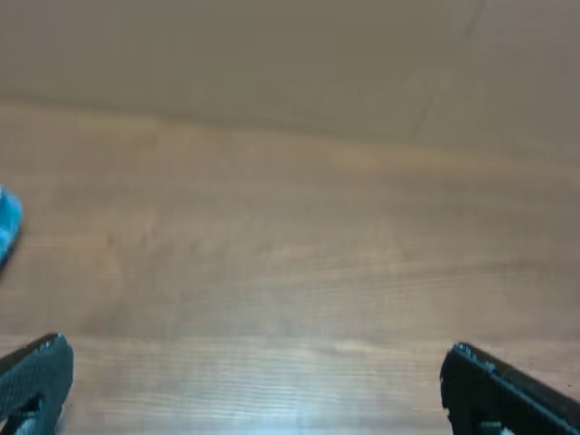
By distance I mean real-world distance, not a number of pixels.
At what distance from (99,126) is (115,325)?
1.086 feet

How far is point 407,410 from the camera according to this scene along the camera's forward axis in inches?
14.22

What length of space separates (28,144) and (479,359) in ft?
1.889

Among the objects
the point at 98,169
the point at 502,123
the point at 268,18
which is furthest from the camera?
the point at 502,123

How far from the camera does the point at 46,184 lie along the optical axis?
45.0 centimetres

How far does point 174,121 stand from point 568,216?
2.084ft

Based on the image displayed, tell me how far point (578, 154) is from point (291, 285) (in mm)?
659

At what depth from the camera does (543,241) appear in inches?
23.03

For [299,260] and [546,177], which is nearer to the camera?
[299,260]

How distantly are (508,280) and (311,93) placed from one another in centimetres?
37.6

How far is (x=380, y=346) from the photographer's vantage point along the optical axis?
40.1cm

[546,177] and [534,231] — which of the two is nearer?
[534,231]

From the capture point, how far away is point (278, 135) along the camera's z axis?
63.2cm

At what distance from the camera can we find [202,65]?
21.92 inches

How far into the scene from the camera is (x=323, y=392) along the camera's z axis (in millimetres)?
354

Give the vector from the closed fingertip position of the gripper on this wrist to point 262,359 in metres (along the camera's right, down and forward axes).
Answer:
(-0.017, 0.098, 0.267)

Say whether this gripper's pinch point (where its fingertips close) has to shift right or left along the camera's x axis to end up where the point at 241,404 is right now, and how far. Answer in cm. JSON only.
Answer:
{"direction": "left", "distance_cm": 3.3}

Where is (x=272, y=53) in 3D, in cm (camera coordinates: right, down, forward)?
(-2.6, -23.3, 55.8)

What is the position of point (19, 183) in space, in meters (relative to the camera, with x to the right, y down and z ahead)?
(-0.323, -0.041, 0.442)

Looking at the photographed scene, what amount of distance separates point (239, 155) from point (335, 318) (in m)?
0.283

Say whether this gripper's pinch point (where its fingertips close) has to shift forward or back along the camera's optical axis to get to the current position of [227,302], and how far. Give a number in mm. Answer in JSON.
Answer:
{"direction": "forward", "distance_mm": 301}

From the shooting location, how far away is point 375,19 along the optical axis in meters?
0.540

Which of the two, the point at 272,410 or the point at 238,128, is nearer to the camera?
the point at 272,410

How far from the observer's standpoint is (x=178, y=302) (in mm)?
381

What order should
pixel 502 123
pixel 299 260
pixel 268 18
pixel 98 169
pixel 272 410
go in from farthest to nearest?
pixel 502 123, pixel 268 18, pixel 98 169, pixel 299 260, pixel 272 410

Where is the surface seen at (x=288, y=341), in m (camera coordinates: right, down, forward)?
(-0.002, 0.120, 0.381)

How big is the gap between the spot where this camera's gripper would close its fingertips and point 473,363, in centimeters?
4.8
